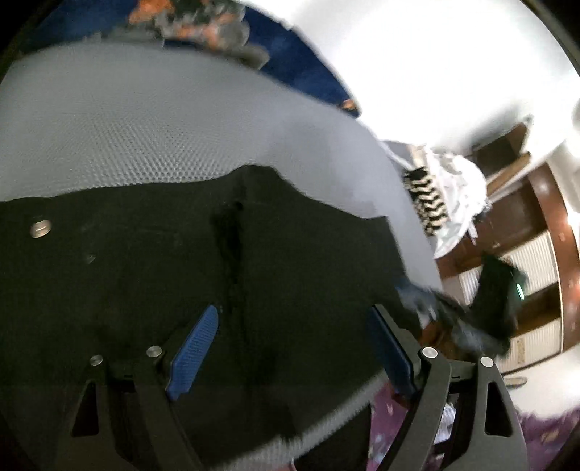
Give me the range from the camera to the grey bed near <144, 120>. [mm]

That's 169 millimeters.

Give me the range from the camera to the spot at pixel <333, 415>. [mm]

That's 177 millimeters.

Give me the range from the camera to the spot at pixel <436, 134>. [mm]

That's 861 millimeters.

